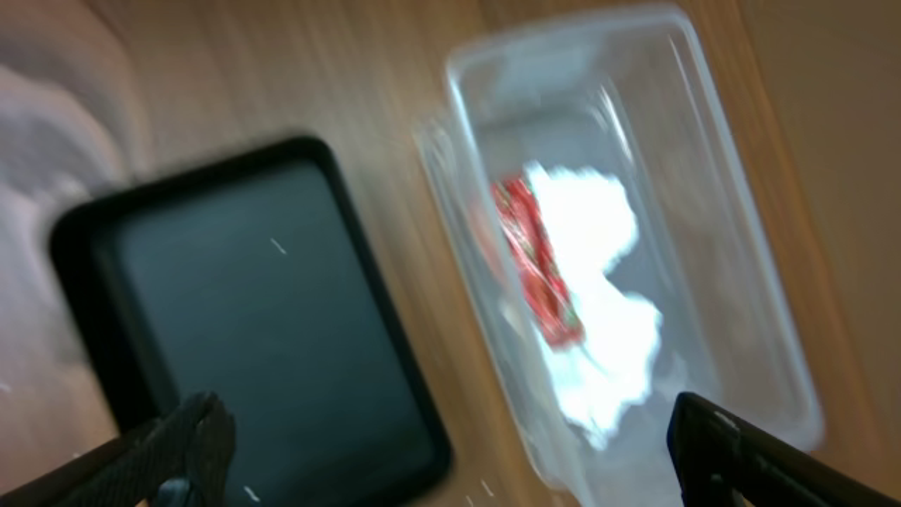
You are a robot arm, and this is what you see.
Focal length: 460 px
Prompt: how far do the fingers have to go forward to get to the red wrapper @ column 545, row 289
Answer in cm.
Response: ~23.0 centimetres.

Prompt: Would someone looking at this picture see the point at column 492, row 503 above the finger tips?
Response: No.

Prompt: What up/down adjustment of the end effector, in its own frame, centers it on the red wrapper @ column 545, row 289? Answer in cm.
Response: Down by 10.4 centimetres.

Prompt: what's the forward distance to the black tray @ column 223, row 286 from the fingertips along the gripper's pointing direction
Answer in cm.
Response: ~21.9 centimetres.

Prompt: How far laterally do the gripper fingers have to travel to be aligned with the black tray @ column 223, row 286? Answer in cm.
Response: Left by 16.8 centimetres.

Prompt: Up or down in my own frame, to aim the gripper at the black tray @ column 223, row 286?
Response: Down.

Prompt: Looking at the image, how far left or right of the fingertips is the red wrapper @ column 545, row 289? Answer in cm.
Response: Right by 7.2 centimetres.

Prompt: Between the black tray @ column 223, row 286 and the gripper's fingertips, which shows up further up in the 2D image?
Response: The black tray @ column 223, row 286.

